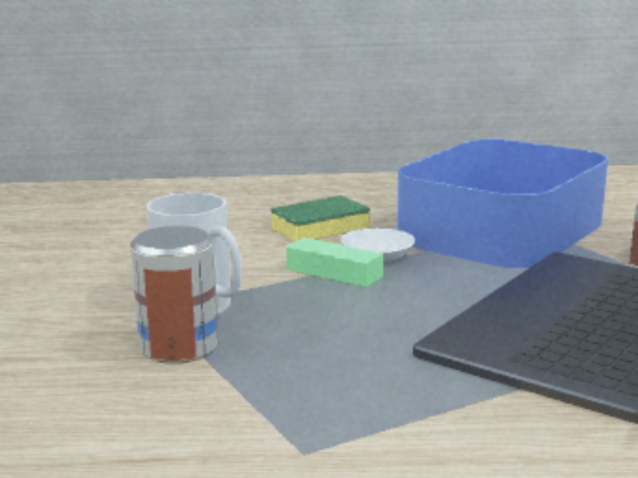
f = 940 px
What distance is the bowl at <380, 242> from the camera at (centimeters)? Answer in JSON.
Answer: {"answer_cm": 113.1}
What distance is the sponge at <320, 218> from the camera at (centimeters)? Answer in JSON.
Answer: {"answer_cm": 116.4}
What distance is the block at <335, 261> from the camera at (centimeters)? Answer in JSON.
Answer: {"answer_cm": 102.8}
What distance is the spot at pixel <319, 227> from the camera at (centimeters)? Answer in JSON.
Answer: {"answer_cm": 116.6}
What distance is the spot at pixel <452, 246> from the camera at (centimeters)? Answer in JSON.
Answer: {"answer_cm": 110.2}
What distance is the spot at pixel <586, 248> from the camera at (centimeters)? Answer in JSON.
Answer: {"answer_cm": 113.0}
